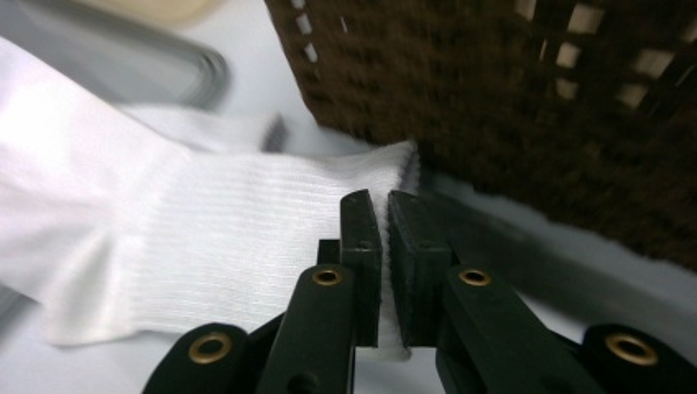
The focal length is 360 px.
(1) Taking depth into account, what's the distance between the spot at pixel <434, 20> and the spot at pixel <467, 330>?
Solution: Best guess: 7.5 cm.
(2) What distance separates the spot at pixel <457, 48> from the camera?
Solution: 9.5 cm.
(3) What distance is the spot at pixel <150, 340> from the camera at?
Solution: Its depth is about 11.2 cm.
